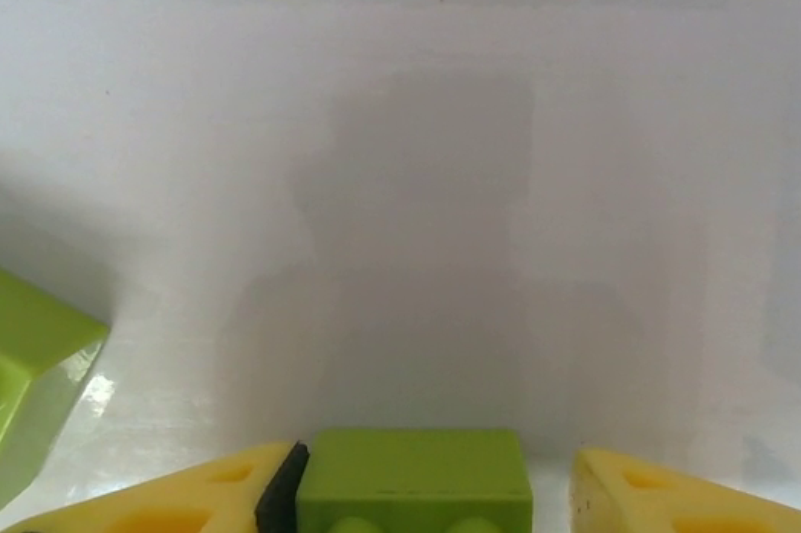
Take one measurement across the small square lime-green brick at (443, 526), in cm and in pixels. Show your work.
Real size ≈ 3.1 cm
Opposite edges: (298, 526), (531, 526)
Apparent size = 531 - 298 = 233 px
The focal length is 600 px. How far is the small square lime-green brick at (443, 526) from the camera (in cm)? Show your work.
Depth = focal length × real size / apparent size = 600 × 3.1 / 233 = 8.0 cm
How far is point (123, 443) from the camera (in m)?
0.10
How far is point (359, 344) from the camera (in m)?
0.10
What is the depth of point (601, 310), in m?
0.10
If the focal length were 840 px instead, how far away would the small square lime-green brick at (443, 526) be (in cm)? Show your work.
Depth = focal length × real size / apparent size = 840 × 3.1 / 233 = 11.2 cm
